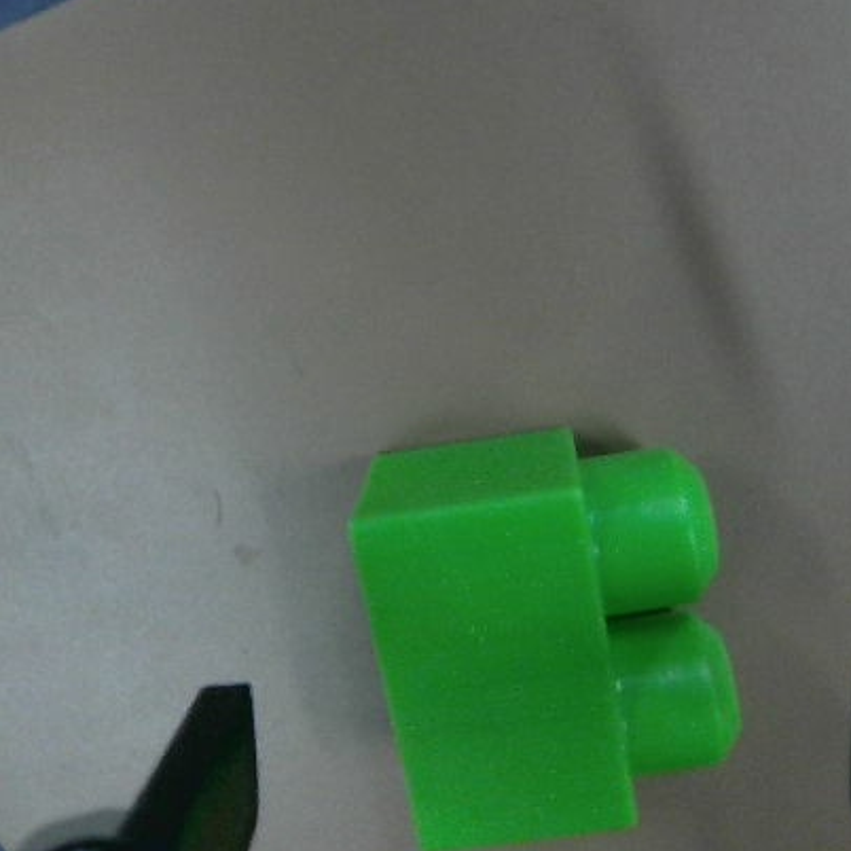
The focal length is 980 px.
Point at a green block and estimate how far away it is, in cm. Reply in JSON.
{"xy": [511, 555], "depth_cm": 15.5}
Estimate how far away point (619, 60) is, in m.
0.165
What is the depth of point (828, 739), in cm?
19.4
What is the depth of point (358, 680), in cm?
19.6
